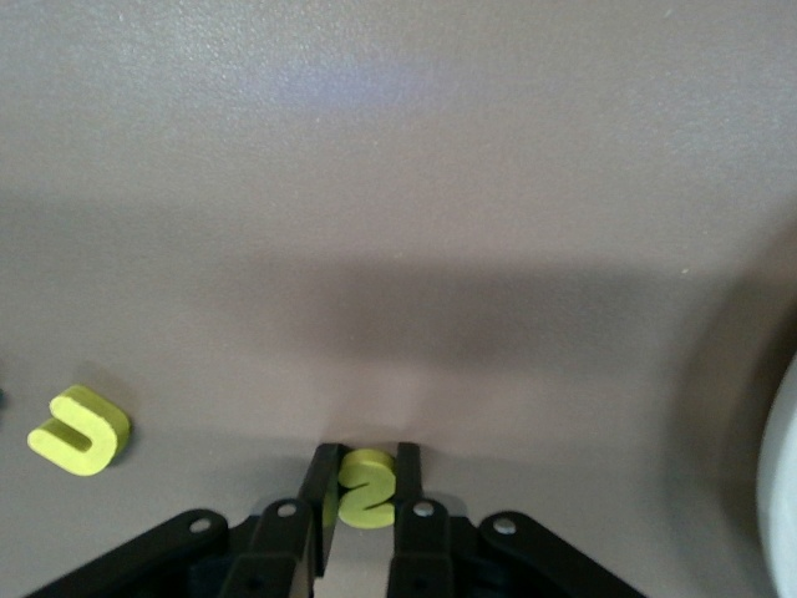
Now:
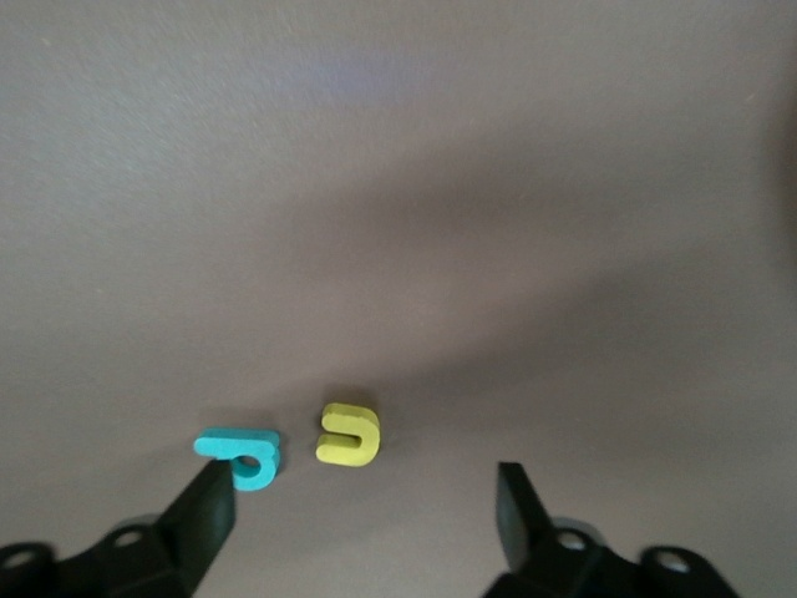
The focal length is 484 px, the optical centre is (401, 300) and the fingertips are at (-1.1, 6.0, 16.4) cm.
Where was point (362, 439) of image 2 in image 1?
[93, 445]
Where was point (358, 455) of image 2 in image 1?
[79, 460]
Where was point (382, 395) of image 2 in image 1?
[147, 403]
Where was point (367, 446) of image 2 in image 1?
[96, 455]
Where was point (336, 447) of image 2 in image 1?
[56, 440]
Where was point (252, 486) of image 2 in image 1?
out of view
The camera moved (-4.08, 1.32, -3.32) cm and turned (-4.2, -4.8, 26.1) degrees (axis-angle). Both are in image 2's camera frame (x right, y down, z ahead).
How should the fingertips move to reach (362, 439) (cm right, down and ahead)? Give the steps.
In image 1: (93, 445)
Lens distortion: small
Without the rotation = (93, 445) rotated by (4.2, 4.8, -26.1) degrees = (233, 506)
Parallax in x = 233 - 362 = -129 px
Pixels from centre = 233 - 401 = -168 px
Depth = (focal length × move right - pixels from centre × move ahead) / parallax = (484 × (-4.08) - (-168) × (-3.32)) / (-129) = (-1974.72 - 557.76) / (-129) = -2532.48 / (-129) = 19.6 cm
Right of the camera = (x - centre x) × depth / focal length = (362 - 401) × 19.6 / 484 = -1.6 cm
Down from the camera = (y - centre y) × depth / focal length = (439 - 300) × 19.6 / 484 = 5.6 cm
From the fingertips = (right, down, depth) - fingertips = (-1.6, 5.6, 19.6) - (-1.1, 6.0, 16.4) = (-0.5, -0.4, 3.2) cm
Between the fingers? no
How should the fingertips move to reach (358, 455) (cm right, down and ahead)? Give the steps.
In image 1: (79, 460)
Lens distortion: small
Without the rotation = (79, 460) rotated by (4.2, 4.8, -26.1) degrees = (228, 523)
Parallax in x = 228 - 358 = -130 px
Pixels from centre = 228 - 401 = -173 px
Depth = (focal length × move right - pixels from centre × move ahead) / parallax = (484 × (-4.08) - (-173) × (-3.32)) / (-130) = (-1974.72 - 574.36) / (-130) = -2549.08 / (-130) = 19.6 cm
Right of the camera = (x - centre x) × depth / focal length = (358 - 401) × 19.6 / 484 = -1.7 cm
Down from the camera = (y - centre y) × depth / focal length = (455 - 300) × 19.6 / 484 = 6.3 cm
From the fingertips = (right, down, depth) - fingertips = (-1.7, 6.3, 19.6) - (-1.1, 6.0, 16.4) = (-0.6, 0.3, 3.2) cm
Between the fingers? no
